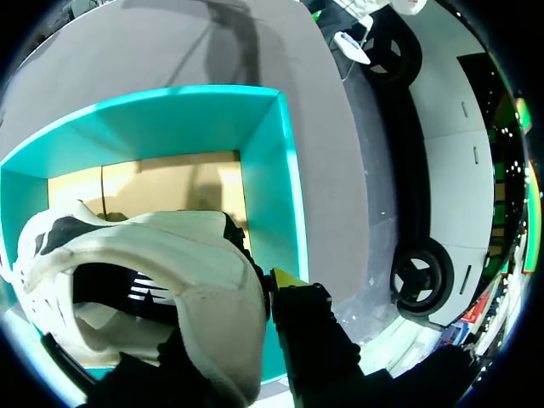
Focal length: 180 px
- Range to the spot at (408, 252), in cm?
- Roughly 160.7 centimetres.
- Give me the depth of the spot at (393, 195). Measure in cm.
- Roughly 169.5 centimetres.
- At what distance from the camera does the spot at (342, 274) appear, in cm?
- Roughly 34.4 centimetres.
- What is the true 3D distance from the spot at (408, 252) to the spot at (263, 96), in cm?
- Roughly 236.2 centimetres.
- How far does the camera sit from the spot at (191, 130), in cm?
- Roughly 16.4 centimetres.
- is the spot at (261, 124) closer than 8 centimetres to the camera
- No.
